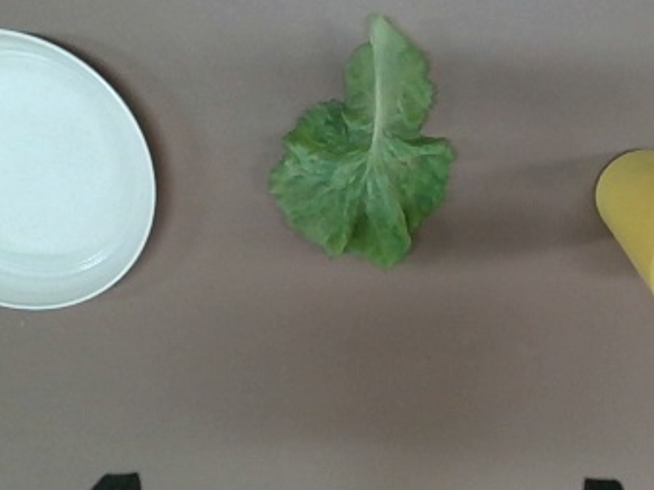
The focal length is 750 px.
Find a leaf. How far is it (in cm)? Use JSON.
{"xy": [357, 182], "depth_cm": 51.8}
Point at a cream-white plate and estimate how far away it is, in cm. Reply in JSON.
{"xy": [4, 159], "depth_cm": 52.4}
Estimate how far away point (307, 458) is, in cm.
61.4
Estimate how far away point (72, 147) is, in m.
0.521
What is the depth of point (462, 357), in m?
0.583
